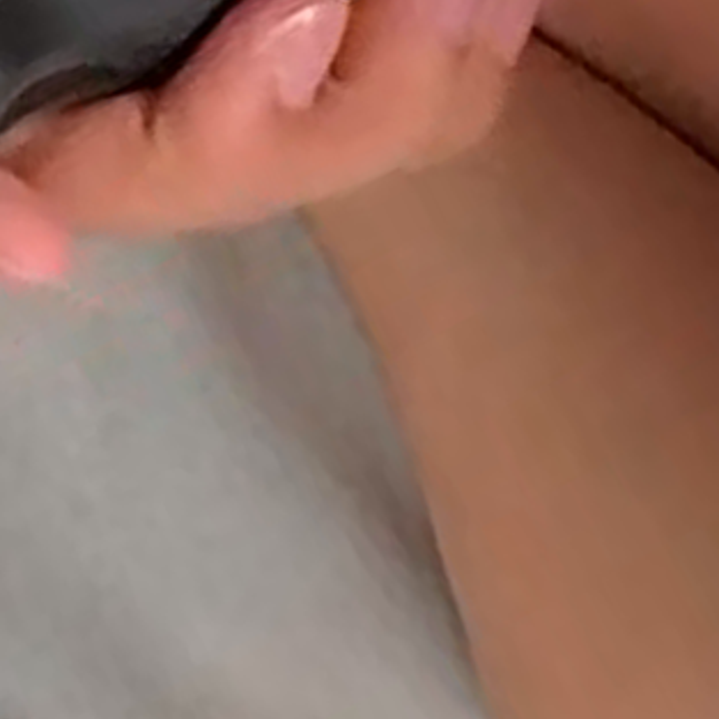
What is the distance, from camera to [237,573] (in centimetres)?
36.8

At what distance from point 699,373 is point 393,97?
0.134m

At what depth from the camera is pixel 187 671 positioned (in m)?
0.367

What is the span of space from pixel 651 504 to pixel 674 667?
0.087ft

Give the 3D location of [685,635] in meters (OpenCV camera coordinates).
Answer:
(0.052, 0.044, 0.298)

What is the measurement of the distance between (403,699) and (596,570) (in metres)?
0.075

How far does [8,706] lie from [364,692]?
0.235 ft

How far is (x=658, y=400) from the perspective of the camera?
0.313 m

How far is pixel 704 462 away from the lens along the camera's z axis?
30.6 cm

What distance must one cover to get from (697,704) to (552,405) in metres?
0.055

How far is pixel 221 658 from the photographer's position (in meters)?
0.368

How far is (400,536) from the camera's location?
368 millimetres

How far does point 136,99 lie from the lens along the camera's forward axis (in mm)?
183

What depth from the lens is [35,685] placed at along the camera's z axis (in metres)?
0.367

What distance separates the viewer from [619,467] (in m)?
0.309

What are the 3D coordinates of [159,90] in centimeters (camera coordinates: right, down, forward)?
(-2.0, -2.8, 18.3)

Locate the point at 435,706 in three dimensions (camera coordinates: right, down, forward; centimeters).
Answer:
(1.5, 6.9, 36.8)
